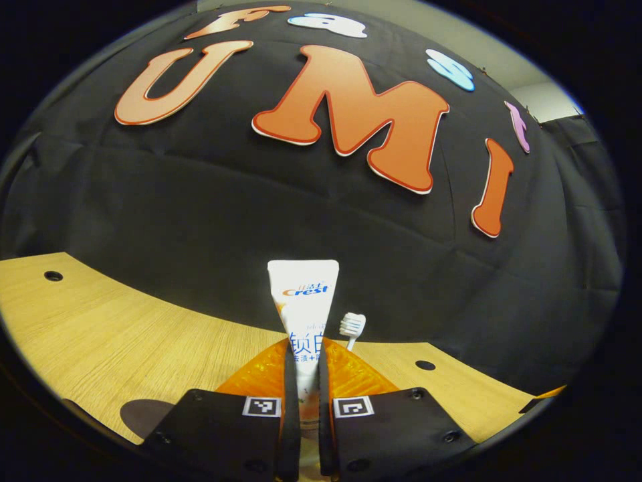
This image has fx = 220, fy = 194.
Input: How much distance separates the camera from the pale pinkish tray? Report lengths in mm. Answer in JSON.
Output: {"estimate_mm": null}
